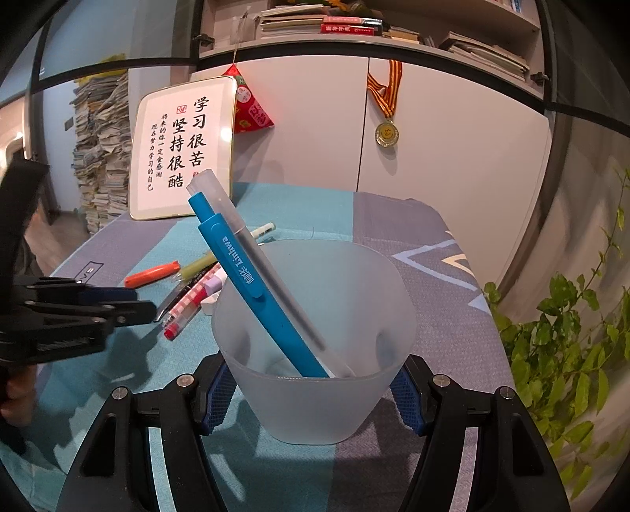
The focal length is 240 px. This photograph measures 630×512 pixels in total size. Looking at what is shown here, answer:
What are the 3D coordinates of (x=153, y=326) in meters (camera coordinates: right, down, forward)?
(-0.140, 0.050, 0.176)

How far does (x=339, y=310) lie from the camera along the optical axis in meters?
0.128

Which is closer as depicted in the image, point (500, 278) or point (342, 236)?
point (342, 236)

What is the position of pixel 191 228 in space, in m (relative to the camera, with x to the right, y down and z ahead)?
(-0.171, -0.058, 0.309)

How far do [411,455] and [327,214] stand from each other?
317 mm

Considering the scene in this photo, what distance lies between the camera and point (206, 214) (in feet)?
0.250

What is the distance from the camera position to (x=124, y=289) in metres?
0.167

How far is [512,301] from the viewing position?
2.133 ft

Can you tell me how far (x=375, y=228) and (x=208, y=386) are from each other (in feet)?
0.981

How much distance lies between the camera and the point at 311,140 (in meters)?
0.561

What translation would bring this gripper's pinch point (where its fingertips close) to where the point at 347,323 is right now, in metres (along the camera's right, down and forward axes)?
(0.018, -0.006, 0.001)

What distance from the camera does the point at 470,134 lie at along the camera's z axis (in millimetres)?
438

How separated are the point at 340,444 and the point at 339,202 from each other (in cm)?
35.6

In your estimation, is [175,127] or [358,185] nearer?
[175,127]

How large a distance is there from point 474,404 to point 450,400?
0.013 m

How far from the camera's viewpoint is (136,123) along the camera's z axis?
0.938 ft

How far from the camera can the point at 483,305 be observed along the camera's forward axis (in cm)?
21.0

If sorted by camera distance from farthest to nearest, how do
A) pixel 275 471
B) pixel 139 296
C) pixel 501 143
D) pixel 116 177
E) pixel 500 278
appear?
1. pixel 116 177
2. pixel 500 278
3. pixel 501 143
4. pixel 139 296
5. pixel 275 471

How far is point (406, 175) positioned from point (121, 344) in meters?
0.643

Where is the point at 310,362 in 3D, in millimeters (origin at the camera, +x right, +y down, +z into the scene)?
(-1, 38, 94)

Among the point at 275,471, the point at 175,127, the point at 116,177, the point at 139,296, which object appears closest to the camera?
the point at 275,471

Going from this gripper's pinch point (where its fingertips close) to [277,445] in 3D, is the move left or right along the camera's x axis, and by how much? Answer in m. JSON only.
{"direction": "left", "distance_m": 0.022}

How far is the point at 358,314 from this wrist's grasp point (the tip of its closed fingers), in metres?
0.026

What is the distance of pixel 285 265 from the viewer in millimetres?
113

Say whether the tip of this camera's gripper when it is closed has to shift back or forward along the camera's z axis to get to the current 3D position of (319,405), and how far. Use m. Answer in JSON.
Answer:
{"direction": "back", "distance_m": 0.057}

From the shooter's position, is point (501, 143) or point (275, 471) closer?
point (275, 471)

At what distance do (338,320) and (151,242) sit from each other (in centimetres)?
28.6
